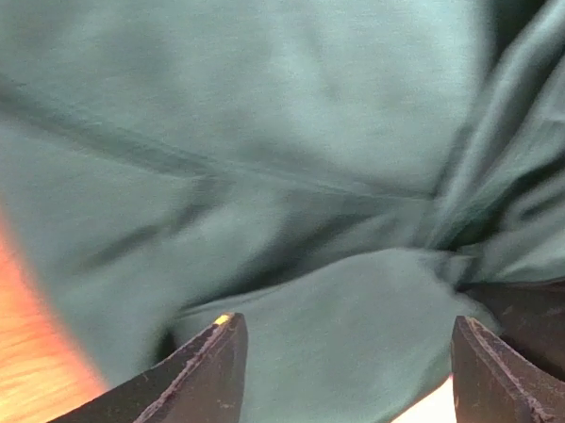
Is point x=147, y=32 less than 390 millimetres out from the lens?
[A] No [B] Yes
B
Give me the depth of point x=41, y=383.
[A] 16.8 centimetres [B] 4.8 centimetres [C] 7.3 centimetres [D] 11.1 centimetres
A
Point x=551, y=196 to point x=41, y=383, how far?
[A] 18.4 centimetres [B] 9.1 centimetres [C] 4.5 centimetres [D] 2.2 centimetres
A
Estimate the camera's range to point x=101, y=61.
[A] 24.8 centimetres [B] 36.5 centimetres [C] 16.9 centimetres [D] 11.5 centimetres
C
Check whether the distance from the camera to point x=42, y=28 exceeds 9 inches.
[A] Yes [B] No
B
